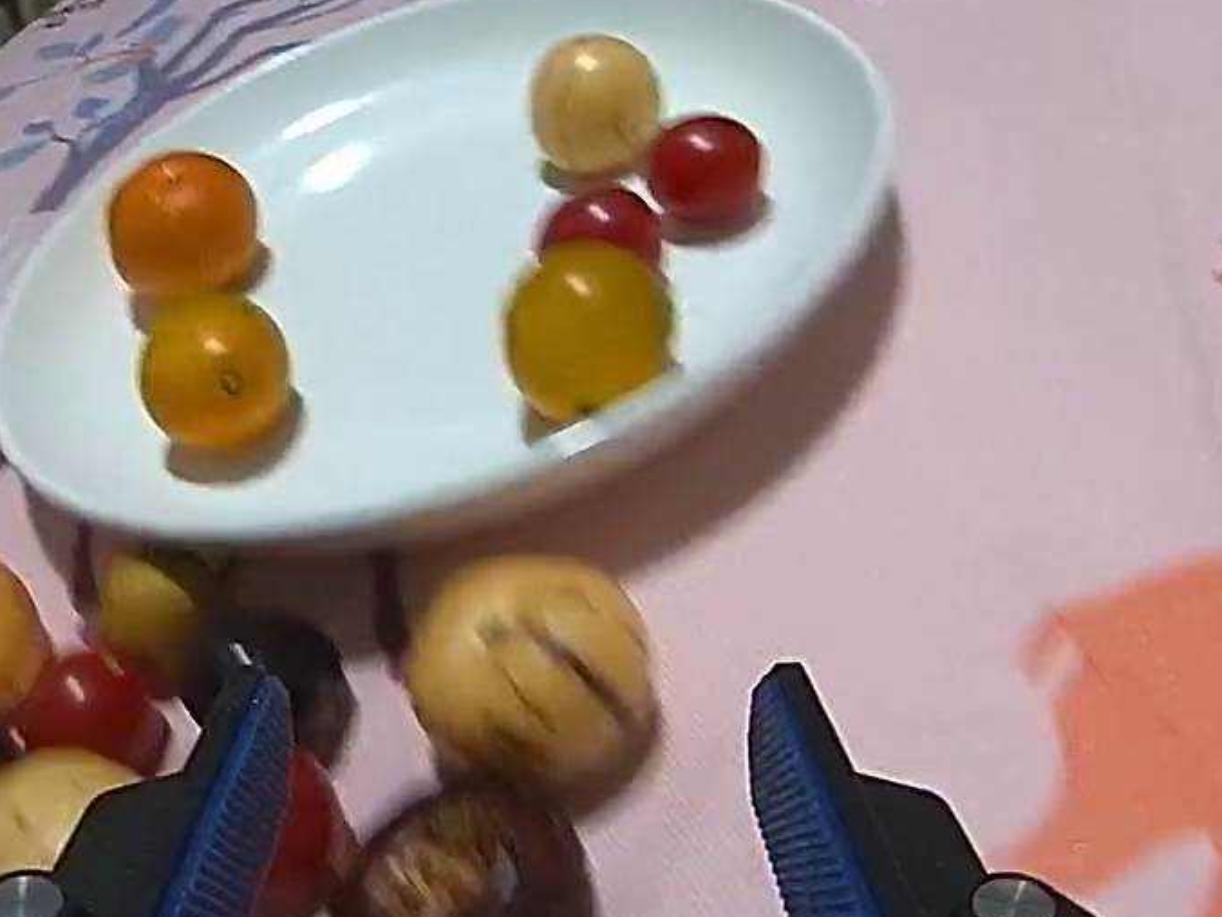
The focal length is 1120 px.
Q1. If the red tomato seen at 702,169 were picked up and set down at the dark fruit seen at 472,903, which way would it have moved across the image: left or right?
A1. left

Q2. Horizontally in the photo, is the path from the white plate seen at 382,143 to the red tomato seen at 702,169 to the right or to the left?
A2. right

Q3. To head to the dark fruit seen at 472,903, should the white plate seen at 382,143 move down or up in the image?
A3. down

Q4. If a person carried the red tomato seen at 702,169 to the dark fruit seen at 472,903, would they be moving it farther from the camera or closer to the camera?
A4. closer

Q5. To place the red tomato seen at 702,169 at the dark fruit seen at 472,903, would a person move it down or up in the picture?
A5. down

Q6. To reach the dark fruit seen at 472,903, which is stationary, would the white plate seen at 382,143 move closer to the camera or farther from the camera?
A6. closer

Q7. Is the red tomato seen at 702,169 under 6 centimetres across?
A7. Yes

